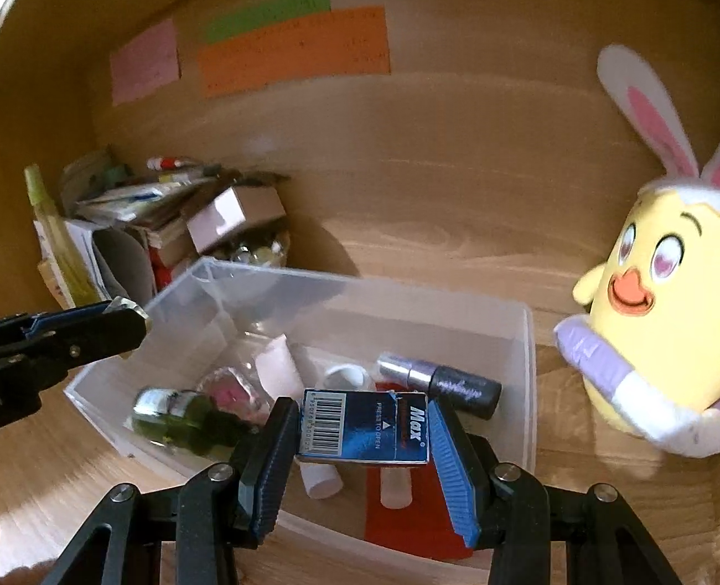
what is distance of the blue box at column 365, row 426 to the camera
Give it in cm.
11.3 centimetres
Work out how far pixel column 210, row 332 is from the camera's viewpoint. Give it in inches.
11.0 inches
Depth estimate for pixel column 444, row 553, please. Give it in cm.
12.9 centimetres
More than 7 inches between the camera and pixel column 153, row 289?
Yep
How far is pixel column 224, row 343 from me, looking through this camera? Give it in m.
0.293 metres
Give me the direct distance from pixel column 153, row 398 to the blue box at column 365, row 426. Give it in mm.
150 millimetres
